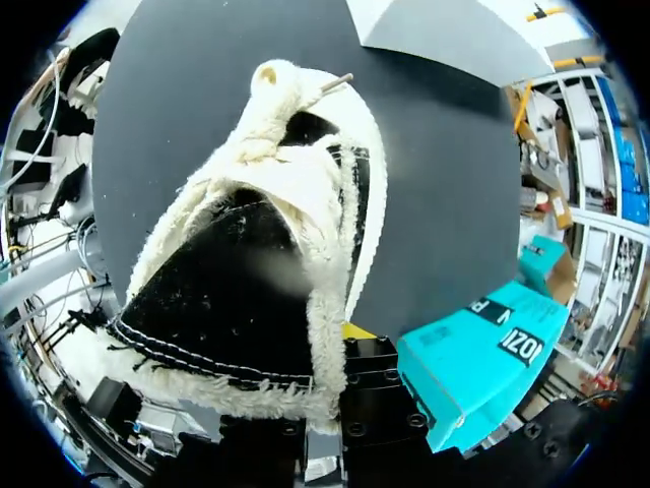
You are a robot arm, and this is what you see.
Compare the depth of pixel (481, 146) and pixel (430, 86). Which is farther?
1) pixel (430, 86) 2) pixel (481, 146)
2)
Compare the depth of pixel (394, 141) and pixel (450, 290). Which is farther?
1) pixel (450, 290) 2) pixel (394, 141)
1)
Guess how far pixel (465, 102) is from the lens.
1) 442 mm 2) 1889 mm 3) 214 mm 4) 914 mm
3)
i need the depth for pixel (458, 328)
1) 244 mm 2) 158 mm
1)
How far does the camera sit from pixel (434, 310)?
1) 519 mm 2) 272 mm
2)
